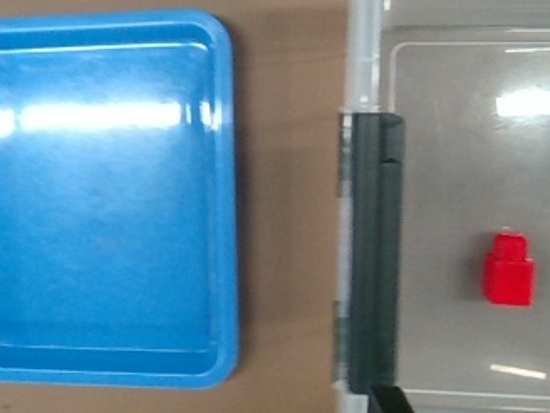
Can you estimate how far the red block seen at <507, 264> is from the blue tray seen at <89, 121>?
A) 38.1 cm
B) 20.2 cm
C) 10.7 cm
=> A
